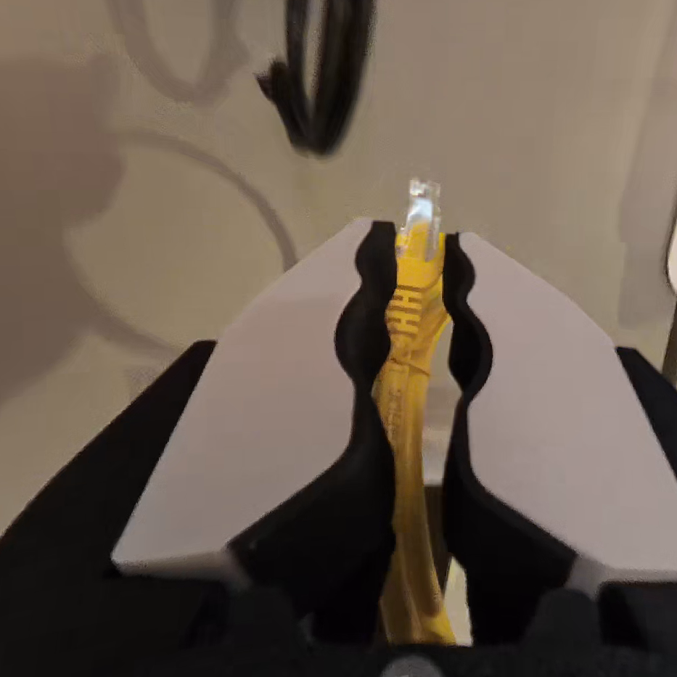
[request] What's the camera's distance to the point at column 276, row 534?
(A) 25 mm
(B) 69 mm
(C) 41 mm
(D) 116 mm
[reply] B
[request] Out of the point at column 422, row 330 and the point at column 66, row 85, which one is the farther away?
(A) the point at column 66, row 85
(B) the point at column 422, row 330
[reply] A
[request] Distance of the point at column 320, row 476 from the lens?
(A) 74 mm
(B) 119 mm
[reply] A
